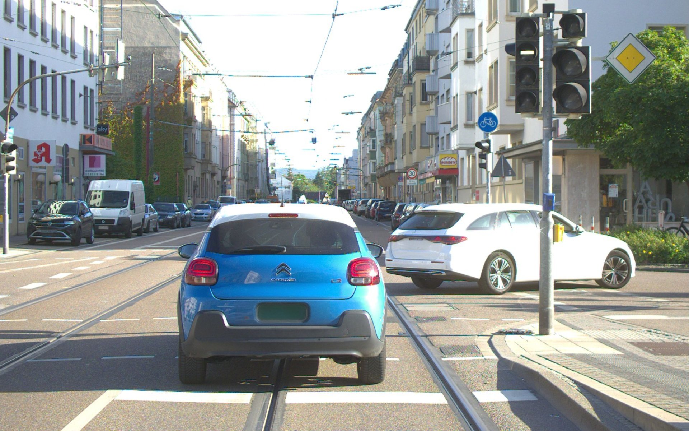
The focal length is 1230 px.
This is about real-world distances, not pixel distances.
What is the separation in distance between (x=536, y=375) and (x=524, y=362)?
1.31m

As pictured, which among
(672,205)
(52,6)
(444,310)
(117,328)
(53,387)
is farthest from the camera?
(52,6)

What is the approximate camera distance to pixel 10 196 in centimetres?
4061

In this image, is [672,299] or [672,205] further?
[672,205]

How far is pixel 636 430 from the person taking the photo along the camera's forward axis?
750 centimetres

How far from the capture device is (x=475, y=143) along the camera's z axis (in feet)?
206

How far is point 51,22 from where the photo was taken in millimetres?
53149

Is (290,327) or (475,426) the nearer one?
(475,426)

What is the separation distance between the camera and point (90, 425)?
8.23 metres

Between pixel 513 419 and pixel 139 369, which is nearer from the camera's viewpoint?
pixel 513 419

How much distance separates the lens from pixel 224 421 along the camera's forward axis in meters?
8.47

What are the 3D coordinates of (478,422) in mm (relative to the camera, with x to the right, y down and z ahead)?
(949, 1466, 8591)

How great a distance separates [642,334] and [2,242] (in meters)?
30.2

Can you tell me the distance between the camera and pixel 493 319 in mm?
15904

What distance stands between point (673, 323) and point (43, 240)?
3044 centimetres

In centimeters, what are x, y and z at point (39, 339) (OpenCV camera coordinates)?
(-334, 141, 1357)

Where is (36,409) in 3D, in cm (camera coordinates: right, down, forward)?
(-223, 144, 897)

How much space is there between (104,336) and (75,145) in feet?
124

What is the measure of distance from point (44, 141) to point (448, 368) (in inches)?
1648

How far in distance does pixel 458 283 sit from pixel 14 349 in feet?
30.5

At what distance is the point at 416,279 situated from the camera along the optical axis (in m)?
21.0

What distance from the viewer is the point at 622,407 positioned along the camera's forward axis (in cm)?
804

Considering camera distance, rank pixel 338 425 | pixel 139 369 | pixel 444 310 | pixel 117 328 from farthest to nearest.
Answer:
pixel 444 310 > pixel 117 328 > pixel 139 369 > pixel 338 425
